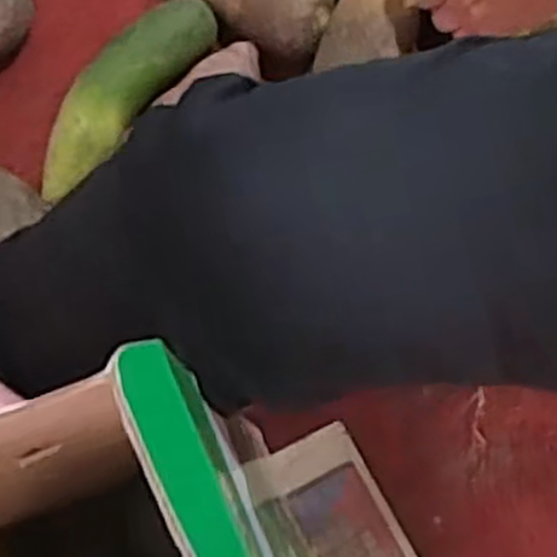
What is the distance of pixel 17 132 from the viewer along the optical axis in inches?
29.31

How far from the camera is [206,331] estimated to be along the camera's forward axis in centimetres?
30.5

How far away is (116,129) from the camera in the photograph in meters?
0.686

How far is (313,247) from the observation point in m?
0.292

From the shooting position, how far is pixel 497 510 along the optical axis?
0.644m

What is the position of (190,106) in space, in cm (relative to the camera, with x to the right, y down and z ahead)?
(-3.0, -5.9, 30.3)

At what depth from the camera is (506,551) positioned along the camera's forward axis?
25.04 inches

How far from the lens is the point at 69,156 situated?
68.2 centimetres

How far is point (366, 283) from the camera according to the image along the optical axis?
0.974ft

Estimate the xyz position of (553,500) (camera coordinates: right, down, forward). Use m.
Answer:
(0.204, 0.164, 0.647)

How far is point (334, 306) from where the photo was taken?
0.991 ft
